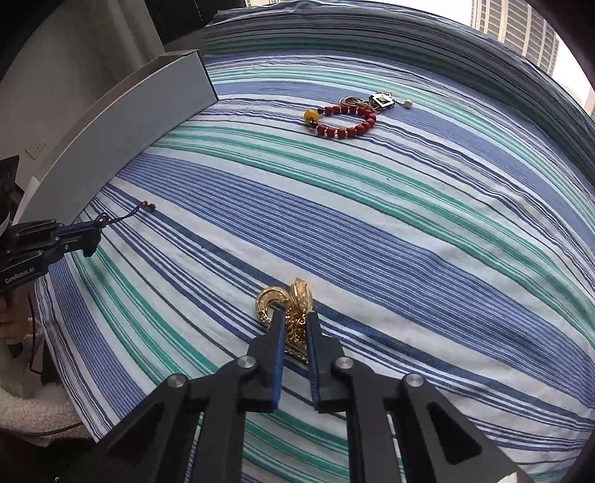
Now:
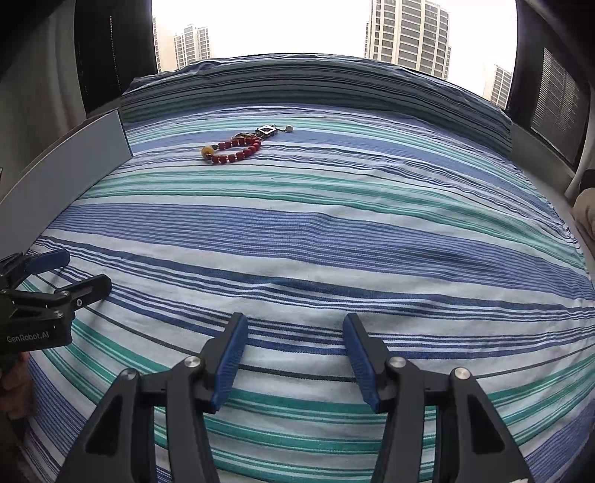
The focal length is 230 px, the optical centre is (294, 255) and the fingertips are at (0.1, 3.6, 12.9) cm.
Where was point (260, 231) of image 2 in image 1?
[366, 259]
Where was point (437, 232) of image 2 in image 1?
[527, 306]
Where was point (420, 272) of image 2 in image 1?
[493, 353]
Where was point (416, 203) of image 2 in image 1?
[522, 262]
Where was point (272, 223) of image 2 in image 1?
[380, 252]
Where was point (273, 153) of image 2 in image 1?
[390, 137]
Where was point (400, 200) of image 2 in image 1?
[509, 254]
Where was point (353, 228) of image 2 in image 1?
[458, 282]
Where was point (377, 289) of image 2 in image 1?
[451, 362]
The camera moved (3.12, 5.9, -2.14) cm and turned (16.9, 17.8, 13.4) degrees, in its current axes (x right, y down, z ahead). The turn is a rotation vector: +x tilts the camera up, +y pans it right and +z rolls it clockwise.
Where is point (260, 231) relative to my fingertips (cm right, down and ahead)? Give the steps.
In image 1: (366, 259)
Lens distortion: small
With the camera's turn undone = (366, 259) rotated by (-16.9, -17.8, -13.4) degrees = (301, 319)
Parallax in y = 319 - 231 = 88 px
Pixels from centre = 319 - 255 = 64 px
Depth = (focal length * move down - pixels from centre * move ahead) / parallax = (230 * 5.9 - 64 * (-2.14)) / 88 = (1357 - (-136.96)) / 88 = 1493.96 / 88 = 17.0 cm
Right of the camera = (x - centre x) * depth / focal length = (260 - 294) * 17.0 / 230 = -2.5 cm
Down from the camera = (y - centre y) * depth / focal length = (231 - 255) * 17.0 / 230 = -1.8 cm
Offset = (right, down, depth) - fingertips = (-2.5, -1.8, 17.0) - (0.1, 3.6, 12.9) = (-2.6, -5.4, 4.1) cm
Between the fingers? no
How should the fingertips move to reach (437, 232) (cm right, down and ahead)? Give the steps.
In image 1: (527, 306)
Lens distortion: significant, but it mostly cancels in the depth
With the camera's turn undone = (527, 306) rotated by (-16.9, -17.8, -13.4) degrees = (435, 321)
Parallax in y = 321 - 232 = 89 px
Pixels from centre = 321 - 255 = 66 px
Depth = (focal length * move down - pixels from centre * move ahead) / parallax = (230 * 5.9 - 66 * (-2.14)) / 89 = (1357 - (-141.24)) / 89 = 1498.24 / 89 = 16.8 cm
Right of the camera: about 12.2 cm
Down from the camera: about -1.9 cm
Offset = (right, down, depth) - fingertips = (12.2, -1.9, 16.8) - (0.1, 3.6, 12.9) = (12.1, -5.5, 3.9) cm
Between the fingers? no
